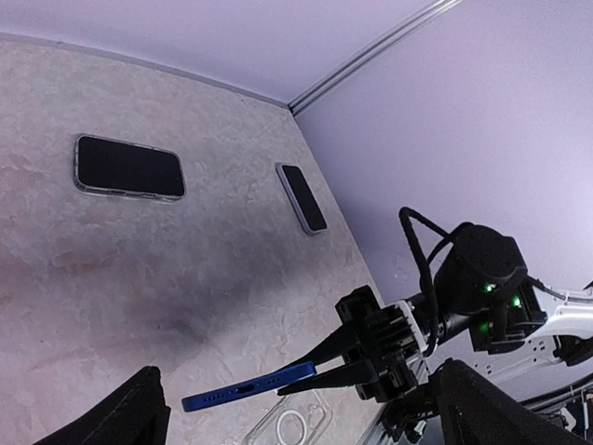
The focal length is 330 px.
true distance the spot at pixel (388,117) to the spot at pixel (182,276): 0.64 metres
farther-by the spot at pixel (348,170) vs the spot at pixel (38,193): 0.59 metres
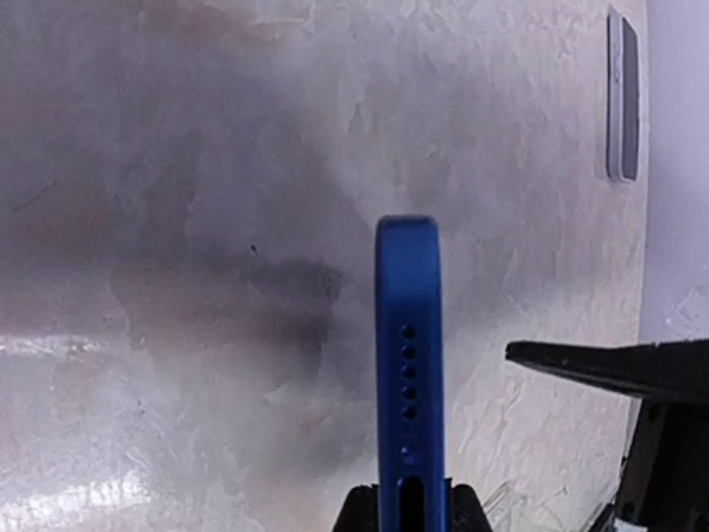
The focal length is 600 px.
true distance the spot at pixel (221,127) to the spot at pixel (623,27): 0.44 metres
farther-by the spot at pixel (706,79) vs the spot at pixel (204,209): 0.47 metres
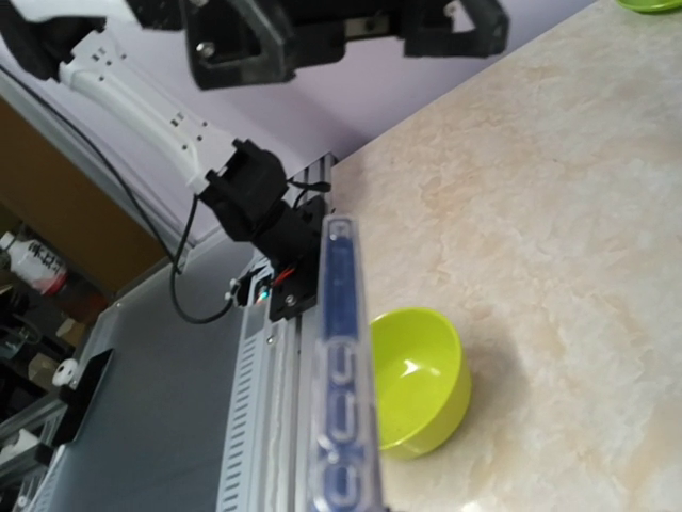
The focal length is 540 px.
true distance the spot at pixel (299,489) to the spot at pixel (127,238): 1.53 metres
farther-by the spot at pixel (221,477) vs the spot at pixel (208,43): 0.27 metres
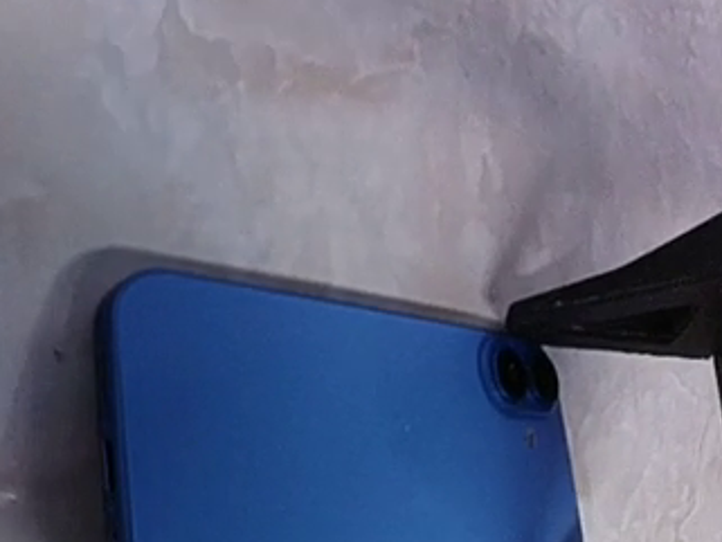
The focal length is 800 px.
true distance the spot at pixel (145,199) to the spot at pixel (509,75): 0.14 metres
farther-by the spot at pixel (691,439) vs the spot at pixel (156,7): 0.19 metres
